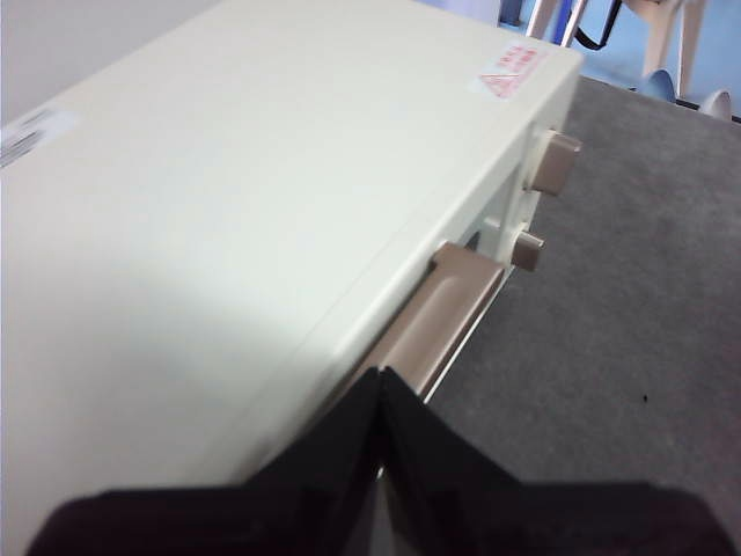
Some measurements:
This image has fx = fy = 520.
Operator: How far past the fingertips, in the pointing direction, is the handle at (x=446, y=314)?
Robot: about 6.1 centimeters
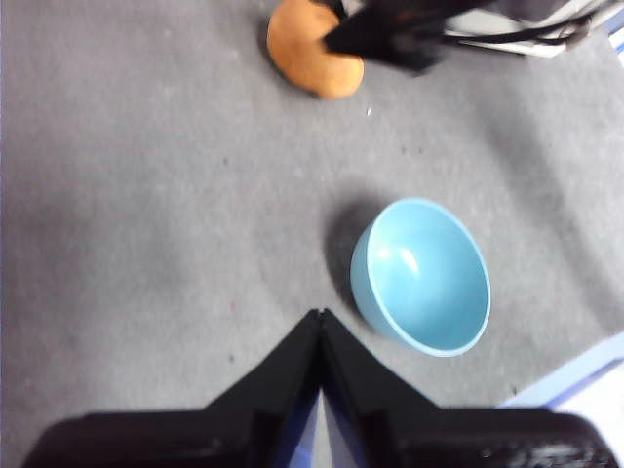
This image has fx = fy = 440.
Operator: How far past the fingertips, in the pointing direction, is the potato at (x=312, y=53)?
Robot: about 29.5 centimeters
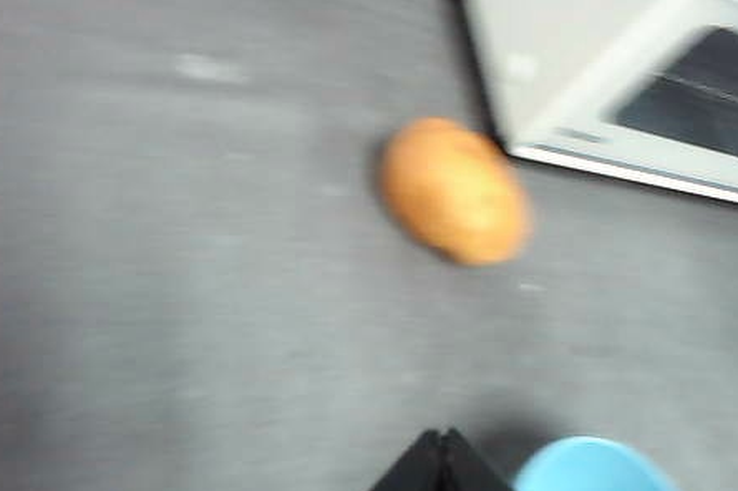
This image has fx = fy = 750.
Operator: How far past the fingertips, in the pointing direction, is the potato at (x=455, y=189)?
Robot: about 30.5 centimeters
